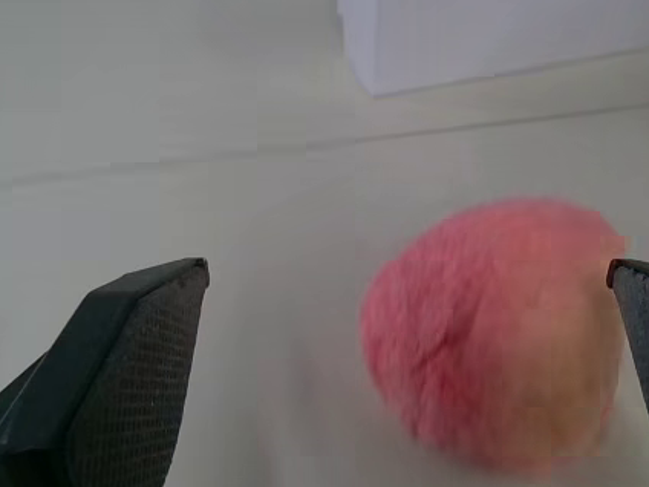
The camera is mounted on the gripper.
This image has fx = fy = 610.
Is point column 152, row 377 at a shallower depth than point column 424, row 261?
yep
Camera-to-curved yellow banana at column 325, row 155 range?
I don't see the curved yellow banana anywhere in the frame.
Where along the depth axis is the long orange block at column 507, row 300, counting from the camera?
I don't see the long orange block anywhere in the frame.
